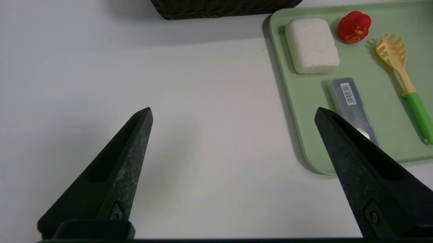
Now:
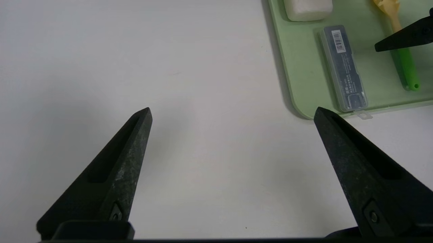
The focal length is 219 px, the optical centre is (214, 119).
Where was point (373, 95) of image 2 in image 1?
[390, 149]
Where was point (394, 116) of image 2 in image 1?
[416, 173]
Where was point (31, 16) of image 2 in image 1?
[53, 66]
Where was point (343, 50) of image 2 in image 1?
[354, 102]
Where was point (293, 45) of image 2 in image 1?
[302, 97]
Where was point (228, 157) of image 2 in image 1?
[235, 214]
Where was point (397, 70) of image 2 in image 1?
[413, 123]
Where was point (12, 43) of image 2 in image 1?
[31, 90]
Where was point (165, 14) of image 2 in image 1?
[176, 65]
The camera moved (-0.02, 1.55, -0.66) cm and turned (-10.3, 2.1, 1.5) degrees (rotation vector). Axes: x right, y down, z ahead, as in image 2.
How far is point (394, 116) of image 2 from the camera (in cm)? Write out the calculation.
Same point in image 1: (416, 173)
Lens distortion: small
With the camera's turn undone = (416, 173) rotated by (10.3, -2.1, -1.5) degrees = (398, 127)
Parallax in y = 127 - 116 = 11 px
Pixels from centre = 127 - 119 = 8 px
Depth = (focal length * move down - pixels from centre * move ahead) / parallax = (219 * 1.55 - 8 * (-0.66)) / 11 = (339.45 - (-5.28)) / 11 = 344.73 / 11 = 31.3 cm
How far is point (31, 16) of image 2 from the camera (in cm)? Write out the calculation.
Same point in image 1: (53, 66)
Lens distortion: small
With the camera's turn undone = (53, 66) rotated by (10.3, -2.1, -1.5) degrees = (28, 24)
Parallax in y = 24 - 16 = 8 px, too small to triangulate
Estimated depth: about 29.7 cm
